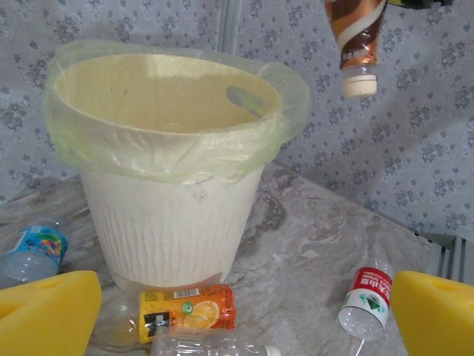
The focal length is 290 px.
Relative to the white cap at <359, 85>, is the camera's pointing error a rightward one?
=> no
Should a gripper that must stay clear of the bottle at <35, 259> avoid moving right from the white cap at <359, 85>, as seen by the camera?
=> no
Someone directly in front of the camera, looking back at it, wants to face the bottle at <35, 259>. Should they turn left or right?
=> right
